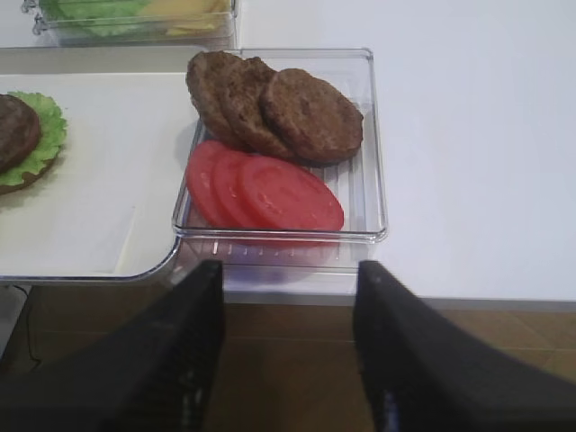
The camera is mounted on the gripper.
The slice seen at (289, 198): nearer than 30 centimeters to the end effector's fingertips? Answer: yes
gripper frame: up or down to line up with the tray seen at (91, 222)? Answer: down
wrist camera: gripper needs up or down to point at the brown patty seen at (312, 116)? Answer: up
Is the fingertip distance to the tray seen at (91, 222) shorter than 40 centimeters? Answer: yes
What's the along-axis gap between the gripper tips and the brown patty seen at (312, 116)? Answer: 24.7 centimeters
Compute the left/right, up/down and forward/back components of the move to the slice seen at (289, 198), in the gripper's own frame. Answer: right 0.1 centimeters; down 3.4 centimeters; forward 18.2 centimeters
